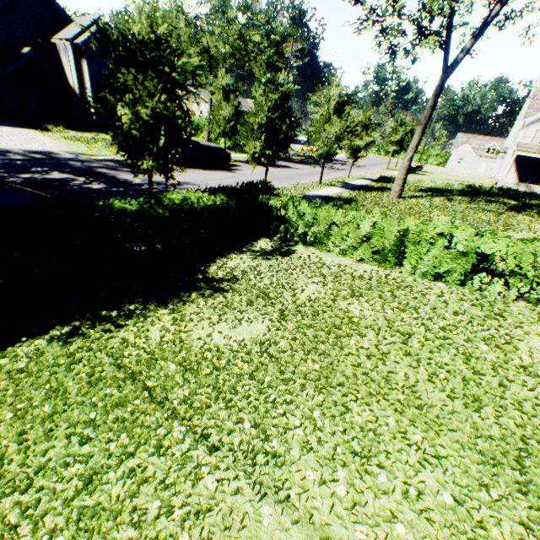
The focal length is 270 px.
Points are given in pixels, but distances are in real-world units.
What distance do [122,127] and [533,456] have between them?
444 inches

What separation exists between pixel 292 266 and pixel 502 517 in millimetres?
6252

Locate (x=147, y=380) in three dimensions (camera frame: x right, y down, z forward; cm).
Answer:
(-184, 165, 404)

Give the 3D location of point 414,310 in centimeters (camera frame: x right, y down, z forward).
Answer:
(328, 93, 611)

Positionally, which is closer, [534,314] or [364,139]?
[534,314]

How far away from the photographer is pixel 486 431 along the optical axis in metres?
3.45

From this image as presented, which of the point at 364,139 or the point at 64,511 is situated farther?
the point at 364,139

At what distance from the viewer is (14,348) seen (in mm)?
4602

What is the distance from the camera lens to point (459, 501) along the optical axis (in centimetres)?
270

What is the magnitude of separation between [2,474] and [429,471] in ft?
15.1

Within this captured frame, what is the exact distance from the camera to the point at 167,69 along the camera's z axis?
774 cm

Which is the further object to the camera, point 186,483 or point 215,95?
point 215,95

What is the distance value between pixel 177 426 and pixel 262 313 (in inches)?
106

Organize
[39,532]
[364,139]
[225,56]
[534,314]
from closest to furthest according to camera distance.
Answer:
[39,532] < [534,314] < [364,139] < [225,56]

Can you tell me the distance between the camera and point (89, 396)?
3738 millimetres

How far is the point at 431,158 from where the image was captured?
62594mm

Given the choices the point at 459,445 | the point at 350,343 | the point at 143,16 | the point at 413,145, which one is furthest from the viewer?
the point at 413,145

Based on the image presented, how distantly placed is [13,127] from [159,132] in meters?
23.1

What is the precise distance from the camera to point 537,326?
5.55 m

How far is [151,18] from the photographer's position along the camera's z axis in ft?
24.3

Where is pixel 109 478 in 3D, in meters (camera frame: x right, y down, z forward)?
(-1.72, 2.23, 2.89)

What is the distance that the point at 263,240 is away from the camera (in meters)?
9.95

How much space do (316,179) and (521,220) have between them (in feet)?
50.0
